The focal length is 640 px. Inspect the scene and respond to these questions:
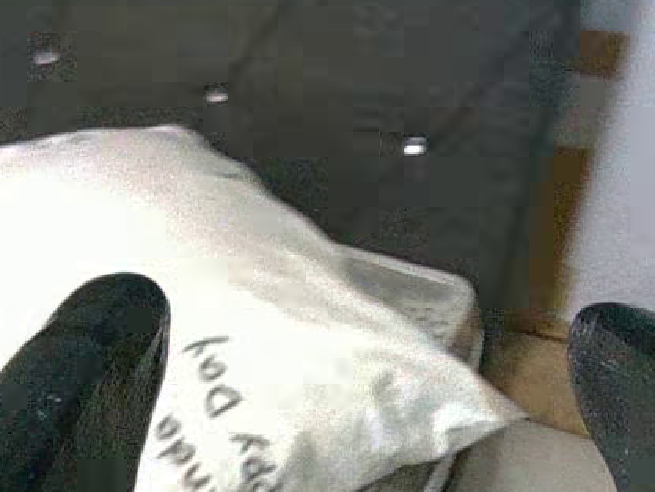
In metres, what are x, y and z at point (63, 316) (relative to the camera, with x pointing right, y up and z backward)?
(-0.034, -0.009, -0.082)

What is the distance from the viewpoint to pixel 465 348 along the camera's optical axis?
28.13 inches

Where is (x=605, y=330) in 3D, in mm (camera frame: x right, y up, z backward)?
(41, -13, -93)

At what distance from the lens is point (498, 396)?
49.7 centimetres

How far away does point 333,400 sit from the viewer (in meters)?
0.446

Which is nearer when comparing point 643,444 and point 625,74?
point 643,444

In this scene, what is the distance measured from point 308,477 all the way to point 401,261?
41.4cm

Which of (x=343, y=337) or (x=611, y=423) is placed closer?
(x=611, y=423)

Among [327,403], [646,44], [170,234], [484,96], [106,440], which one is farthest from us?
[646,44]

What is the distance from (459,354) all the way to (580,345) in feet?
2.001

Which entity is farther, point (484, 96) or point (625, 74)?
point (625, 74)

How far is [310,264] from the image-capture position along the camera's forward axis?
1.732 feet

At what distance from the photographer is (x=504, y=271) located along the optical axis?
0.775 m

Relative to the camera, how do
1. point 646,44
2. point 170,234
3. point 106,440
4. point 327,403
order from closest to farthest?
point 106,440, point 327,403, point 170,234, point 646,44

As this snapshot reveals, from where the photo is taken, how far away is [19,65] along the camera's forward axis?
0.912m

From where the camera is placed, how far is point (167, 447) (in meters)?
0.403

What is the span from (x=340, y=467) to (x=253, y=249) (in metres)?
0.188

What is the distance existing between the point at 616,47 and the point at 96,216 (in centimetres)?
80.2

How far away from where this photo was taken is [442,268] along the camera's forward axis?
2.616 ft

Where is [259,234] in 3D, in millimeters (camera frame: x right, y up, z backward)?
(-58, 8, -548)

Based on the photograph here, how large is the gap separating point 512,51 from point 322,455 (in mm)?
436

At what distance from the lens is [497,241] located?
2.465 ft

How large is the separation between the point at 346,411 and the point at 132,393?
1.243 feet
